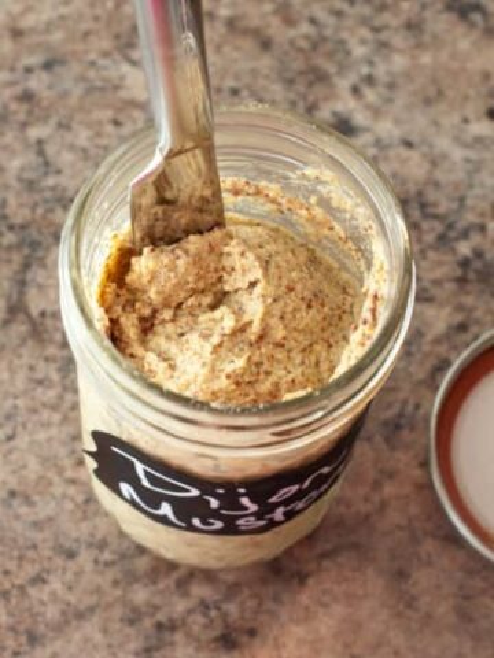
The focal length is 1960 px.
What's the overall length of the glass jar at pixel (212, 447)?
115 millimetres

Please work out how wide the jar rim is.
83 millimetres

The glass jar at pixel (212, 447) width?
79 millimetres

Measure the jar rim at pixel (281, 407) to the black label at pixel (214, 496), straight line.
48 millimetres

